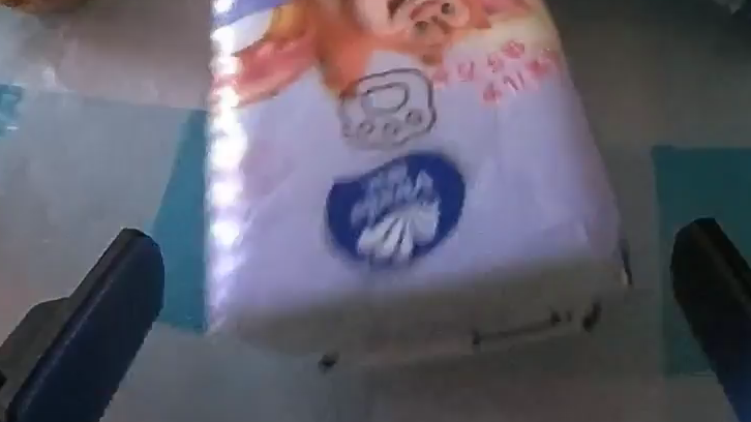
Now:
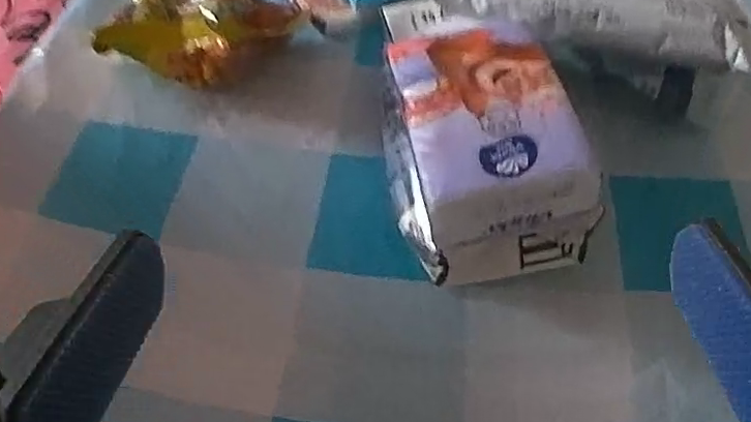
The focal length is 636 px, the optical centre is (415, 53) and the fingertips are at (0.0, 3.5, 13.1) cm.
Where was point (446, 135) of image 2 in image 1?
[267, 145]
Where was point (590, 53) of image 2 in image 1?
out of view
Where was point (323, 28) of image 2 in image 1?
out of view
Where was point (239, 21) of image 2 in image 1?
out of view
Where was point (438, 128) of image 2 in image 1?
[253, 125]
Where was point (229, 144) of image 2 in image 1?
[57, 99]
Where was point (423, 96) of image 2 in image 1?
[243, 47]
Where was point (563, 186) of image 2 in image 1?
[515, 298]
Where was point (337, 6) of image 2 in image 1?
out of view
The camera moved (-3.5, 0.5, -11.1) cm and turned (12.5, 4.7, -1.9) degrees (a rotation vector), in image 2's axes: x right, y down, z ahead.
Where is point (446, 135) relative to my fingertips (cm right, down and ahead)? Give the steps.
In image 1: (267, 145)
Lens distortion: small
With the camera's turn undone = (267, 145) rotated by (-12.5, -4.7, 1.9) degrees = (195, 291)
Disparity in x = 195 - 446 = -251 px
Pixels from centre = 195 - 415 = -220 px
Depth = (focal length * move right - pixels from centre * move ahead) / disparity = (636 * (-3.5) - (-220) * (-11.1)) / (-251) = (-2226 - 2442) / (-251) = -4668 / (-251) = 18.6 cm
Right of the camera = (x - centre x) * depth / focal length = (446 - 415) * 18.6 / 636 = 0.9 cm
Down from the camera = (y - centre y) * depth / focal length = (135 - 53) * 18.6 / 636 = 2.4 cm
From the fingertips = (right, down, depth) - fingertips = (0.9, 2.4, 18.6) - (0.0, 3.5, 13.1) = (0.9, -1.1, 5.5) cm
Between the fingers? no
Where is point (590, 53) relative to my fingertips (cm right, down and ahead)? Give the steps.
In image 1: out of view, so can't triangulate
Depth ≈ 24.8 cm
Right of the camera ≈ 7.0 cm
Down from the camera ≈ 0.0 cm
From the fingertips = (right, down, depth) - fingertips = (7.0, 0.0, 24.8) - (0.0, 3.5, 13.1) = (7.0, -3.5, 11.7) cm
Between the fingers? no
